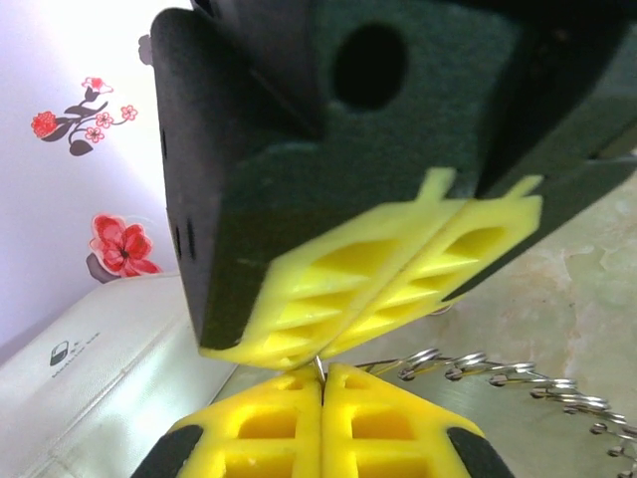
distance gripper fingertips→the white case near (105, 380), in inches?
about 11.2 in
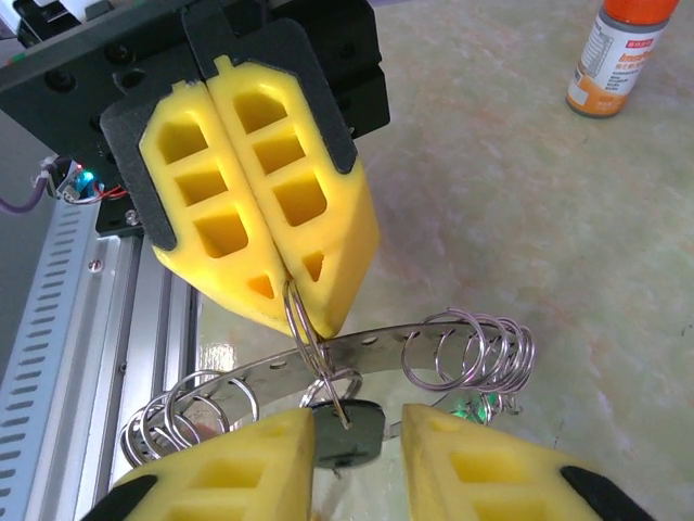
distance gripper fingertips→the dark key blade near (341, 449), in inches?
about 0.9 in
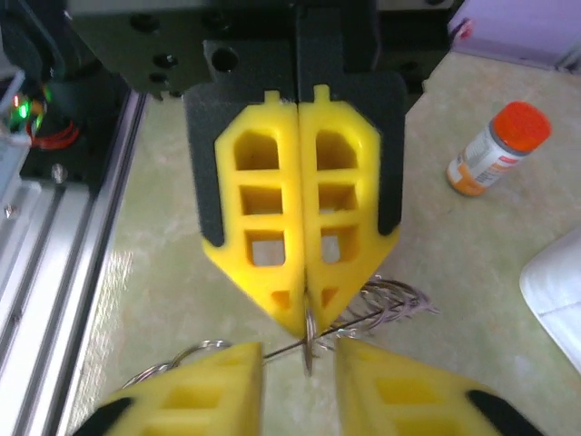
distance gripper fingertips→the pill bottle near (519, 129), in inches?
about 14.0 in
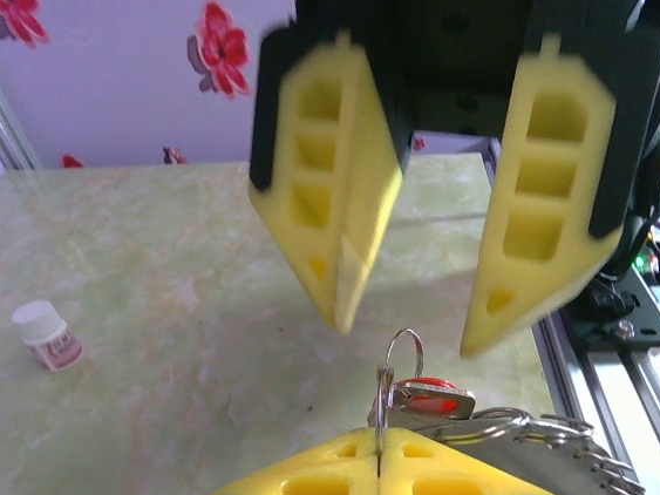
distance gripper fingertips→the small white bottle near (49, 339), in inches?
about 13.3 in
